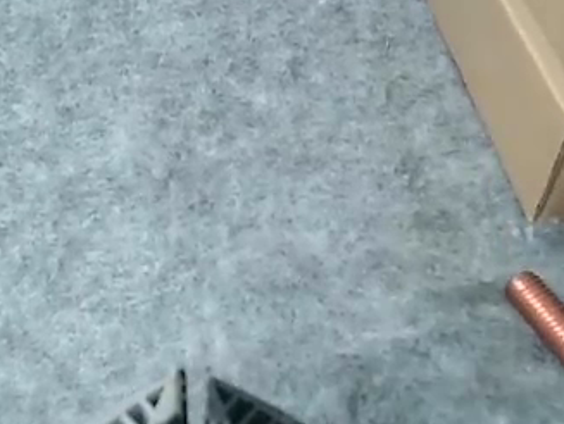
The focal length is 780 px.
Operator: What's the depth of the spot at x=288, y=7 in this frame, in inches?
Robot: About 9.9 inches
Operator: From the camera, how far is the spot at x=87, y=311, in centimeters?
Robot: About 19.3 centimeters
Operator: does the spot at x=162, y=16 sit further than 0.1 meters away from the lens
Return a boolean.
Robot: True
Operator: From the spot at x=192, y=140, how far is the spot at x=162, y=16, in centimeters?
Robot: About 5.3 centimeters
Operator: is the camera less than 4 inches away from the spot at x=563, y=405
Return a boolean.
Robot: False
